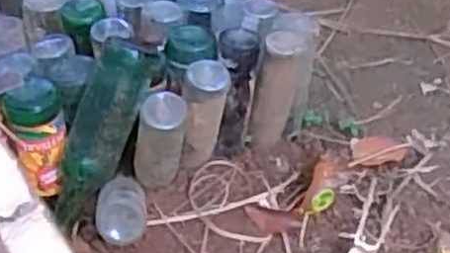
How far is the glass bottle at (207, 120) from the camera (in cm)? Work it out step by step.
Edges: (203, 59), (196, 169)
Physical span ~ 15.0 cm
Apparent span = sqrt((203 - 196)**2 + (169 - 59)**2) = 110 px
Focal length ~ 760 px
Distance = focal length * physical span / apparent span = 760 * 15.0 / 110 = 103.6 cm
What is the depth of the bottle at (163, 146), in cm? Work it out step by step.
Edges: (166, 91), (153, 189)
Physical span ~ 13.0 cm
Apparent span = sqrt((166 - 153)**2 + (189 - 91)**2) = 99 px
Distance = focal length * physical span / apparent span = 760 * 13.0 / 99 = 99.8 cm
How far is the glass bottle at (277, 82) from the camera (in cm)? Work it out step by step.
Edges: (288, 30), (261, 148)
Physical span ~ 17.5 cm
Apparent span = sqrt((288 - 261)**2 + (148 - 30)**2) = 121 px
Distance = focal length * physical span / apparent span = 760 * 17.5 / 121 = 109.9 cm
